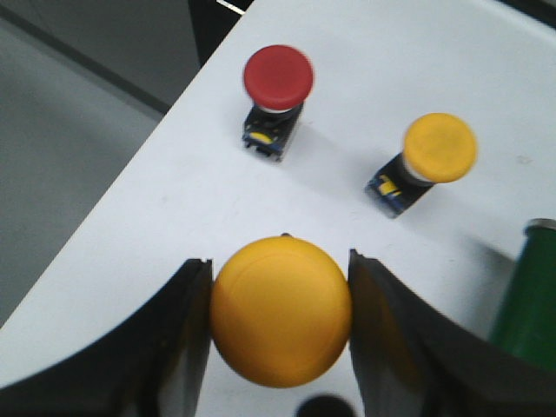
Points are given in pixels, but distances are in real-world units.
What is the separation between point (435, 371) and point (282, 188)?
22.0cm

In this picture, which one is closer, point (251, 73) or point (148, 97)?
point (251, 73)

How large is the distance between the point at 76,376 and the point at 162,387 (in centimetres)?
1.6

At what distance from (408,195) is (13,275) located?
1061mm

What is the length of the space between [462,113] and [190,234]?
0.212 metres

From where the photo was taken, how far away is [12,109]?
3.804 ft

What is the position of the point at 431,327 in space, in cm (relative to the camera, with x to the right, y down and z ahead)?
(2.9, 2.7, 8.3)

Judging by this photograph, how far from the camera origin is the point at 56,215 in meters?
1.067

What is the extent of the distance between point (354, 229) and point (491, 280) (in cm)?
9.1

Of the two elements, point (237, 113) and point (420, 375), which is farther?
point (237, 113)

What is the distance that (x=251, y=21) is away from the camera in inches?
12.92

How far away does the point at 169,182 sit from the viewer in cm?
28.6

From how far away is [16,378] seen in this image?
0.244 m

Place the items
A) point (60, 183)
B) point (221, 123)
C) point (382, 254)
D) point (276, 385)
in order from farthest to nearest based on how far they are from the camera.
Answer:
point (60, 183), point (221, 123), point (382, 254), point (276, 385)

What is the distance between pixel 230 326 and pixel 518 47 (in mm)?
329

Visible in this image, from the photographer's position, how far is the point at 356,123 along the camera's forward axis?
30.6 centimetres

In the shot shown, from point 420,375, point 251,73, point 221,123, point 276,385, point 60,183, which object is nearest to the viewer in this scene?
point 420,375

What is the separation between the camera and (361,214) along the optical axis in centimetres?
28.5

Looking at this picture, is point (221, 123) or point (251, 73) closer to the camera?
point (251, 73)

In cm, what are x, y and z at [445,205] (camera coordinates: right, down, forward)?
(11.2, 1.1, 28.9)

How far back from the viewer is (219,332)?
114mm

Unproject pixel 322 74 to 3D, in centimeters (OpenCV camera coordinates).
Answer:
(3.3, -8.5, 31.7)

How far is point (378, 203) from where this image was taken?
28.6 cm
